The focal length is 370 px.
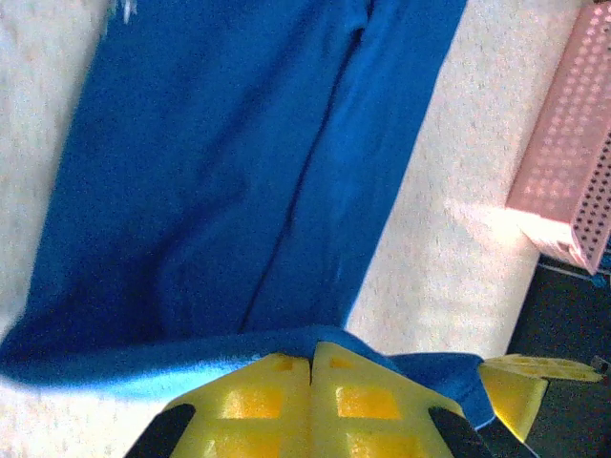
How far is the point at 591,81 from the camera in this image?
47.4 centimetres

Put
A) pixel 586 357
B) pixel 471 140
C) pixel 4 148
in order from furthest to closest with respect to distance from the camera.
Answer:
pixel 586 357, pixel 471 140, pixel 4 148

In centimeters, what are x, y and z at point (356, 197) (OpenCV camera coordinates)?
(4.0, -2.4, 28.8)

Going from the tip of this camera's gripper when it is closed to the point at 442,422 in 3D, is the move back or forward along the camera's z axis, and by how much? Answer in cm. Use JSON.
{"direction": "back", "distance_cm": 3.5}

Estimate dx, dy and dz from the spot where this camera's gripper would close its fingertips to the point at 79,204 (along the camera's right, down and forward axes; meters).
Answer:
(-0.101, -0.045, 0.071)

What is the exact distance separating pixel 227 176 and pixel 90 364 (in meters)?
0.113

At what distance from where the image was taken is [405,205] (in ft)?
1.123

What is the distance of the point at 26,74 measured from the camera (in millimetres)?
145

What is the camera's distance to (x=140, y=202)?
0.181 meters

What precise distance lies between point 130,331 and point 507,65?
450mm

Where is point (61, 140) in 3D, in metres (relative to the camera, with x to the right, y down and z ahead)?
(-0.105, -0.038, 0.158)

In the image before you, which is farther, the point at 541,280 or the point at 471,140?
the point at 541,280

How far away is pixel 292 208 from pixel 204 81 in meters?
0.096

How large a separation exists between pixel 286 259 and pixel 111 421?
0.452 feet

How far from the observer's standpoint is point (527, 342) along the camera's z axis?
0.676m

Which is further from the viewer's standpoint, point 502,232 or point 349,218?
point 502,232

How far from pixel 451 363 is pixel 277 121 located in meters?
0.174

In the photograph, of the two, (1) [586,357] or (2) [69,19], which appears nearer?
(2) [69,19]

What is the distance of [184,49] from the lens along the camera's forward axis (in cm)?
18.0

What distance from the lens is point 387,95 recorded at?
283mm

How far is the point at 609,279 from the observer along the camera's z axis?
61.4 centimetres

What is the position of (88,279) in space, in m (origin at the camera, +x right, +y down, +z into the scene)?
(-0.102, 0.024, 0.173)

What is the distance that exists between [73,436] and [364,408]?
0.194m

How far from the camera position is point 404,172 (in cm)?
32.2

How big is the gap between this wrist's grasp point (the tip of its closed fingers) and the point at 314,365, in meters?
0.016

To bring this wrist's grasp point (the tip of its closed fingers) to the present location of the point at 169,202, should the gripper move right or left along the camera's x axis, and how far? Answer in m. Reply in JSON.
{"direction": "left", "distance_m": 0.071}

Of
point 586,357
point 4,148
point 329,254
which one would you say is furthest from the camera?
point 586,357
